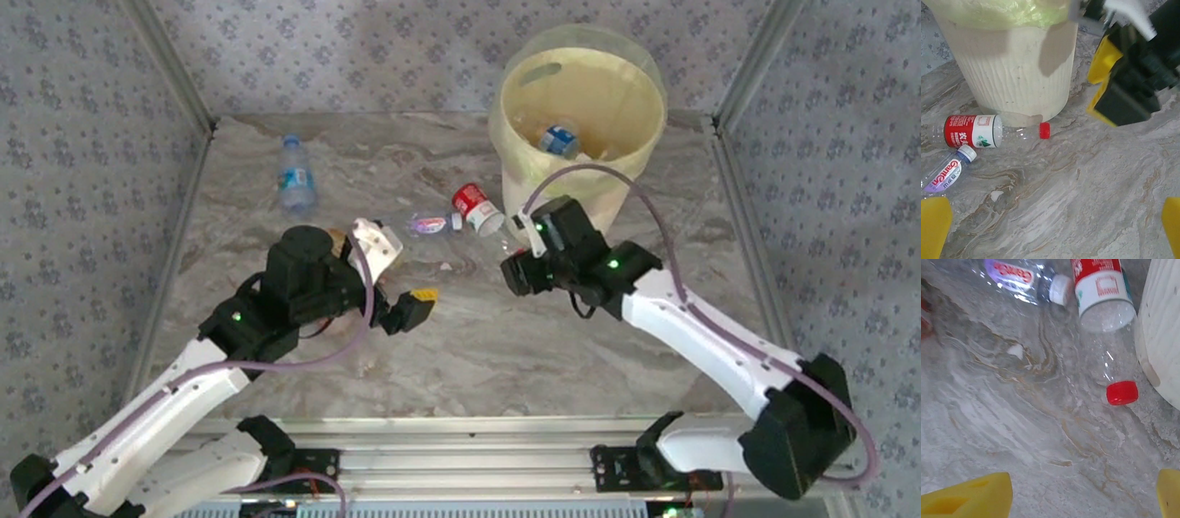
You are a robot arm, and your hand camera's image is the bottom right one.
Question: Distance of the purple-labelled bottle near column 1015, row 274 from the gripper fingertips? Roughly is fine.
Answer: 25 cm.

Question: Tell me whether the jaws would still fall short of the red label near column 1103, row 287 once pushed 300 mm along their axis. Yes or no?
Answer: No.

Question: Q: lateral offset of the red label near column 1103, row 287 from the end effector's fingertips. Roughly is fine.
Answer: 2 cm to the right.

